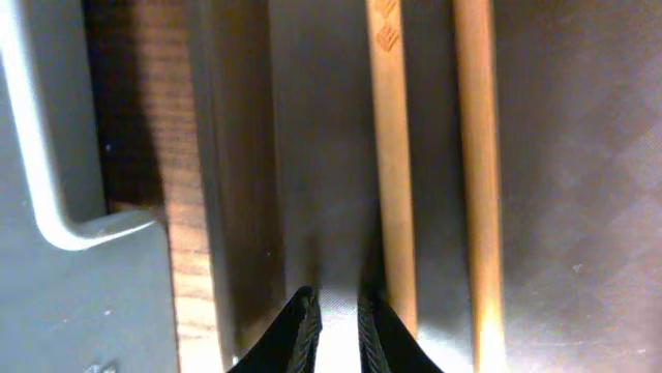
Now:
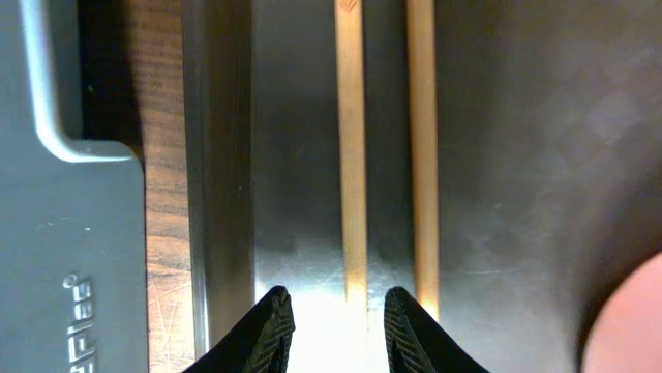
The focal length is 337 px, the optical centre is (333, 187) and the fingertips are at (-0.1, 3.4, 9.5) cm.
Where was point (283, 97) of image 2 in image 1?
[313, 152]
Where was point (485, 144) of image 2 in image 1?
[561, 195]
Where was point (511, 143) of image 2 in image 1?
[594, 193]
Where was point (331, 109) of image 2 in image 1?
[370, 165]
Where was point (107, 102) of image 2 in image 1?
[125, 161]
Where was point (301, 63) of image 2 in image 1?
[332, 114]
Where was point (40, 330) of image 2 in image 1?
out of view
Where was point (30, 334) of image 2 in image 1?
out of view
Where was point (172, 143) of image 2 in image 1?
[194, 201]
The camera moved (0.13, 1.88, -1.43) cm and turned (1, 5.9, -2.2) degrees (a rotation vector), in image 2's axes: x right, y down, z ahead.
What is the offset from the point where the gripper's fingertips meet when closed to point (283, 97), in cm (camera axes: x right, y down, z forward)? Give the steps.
In image 1: (313, 152)
Lens distortion: small
Corrected for the turn = (313, 152) rotated by (-1, -5.9, 2.2) degrees = (279, 156)
Disparity in y = 156 − 97 = 59 px
Pixels from centre = 156 − 187 = -31 px
Depth = (focal length × move down − pixels from centre × move ahead) ÷ disparity = (337 × 1.88 − (-31) × (-1.43)) ÷ 59 = (633.56 − 44.33) ÷ 59 = 589.23 ÷ 59 = 10.0 cm
Right of the camera = (x − centre x) × depth ÷ focal length = (283 − 333) × 10.0 ÷ 337 = -1.5 cm
Down from the camera = (y − centre y) × depth ÷ focal length = (97 − 187) × 10.0 ÷ 337 = -2.7 cm
From the fingertips = (right, down, depth) − fingertips = (-1.5, -2.7, 10.0) − (-0.1, 3.4, 9.5) = (-1.4, -6.1, 0.5) cm
Between the fingers? no
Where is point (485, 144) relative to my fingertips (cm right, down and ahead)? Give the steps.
In image 1: (561, 195)
Lens distortion: small
Corrected for the turn = (561, 195) rotated by (-1, -5.9, 2.2) degrees = (513, 208)
Disparity in y = 208 − 144 = 64 px
Pixels from centre = 208 − 187 = 21 px
Depth = (focal length × move down − pixels from centre × move ahead) ÷ disparity = (337 × 1.88 − 21 × (-1.43)) ÷ 64 = (633.56 − (-30.03)) ÷ 64 = 663.59 ÷ 64 = 10.4 cm
Right of the camera = (x − centre x) × depth ÷ focal length = (485 − 333) × 10.4 ÷ 337 = 4.7 cm
Down from the camera = (y − centre y) × depth ÷ focal length = (144 − 187) × 10.4 ÷ 337 = -1.3 cm
From the fingertips = (right, down, depth) − fingertips = (4.7, -1.3, 10.4) − (-0.1, 3.4, 9.5) = (4.8, -4.7, 0.9) cm
Between the fingers? no
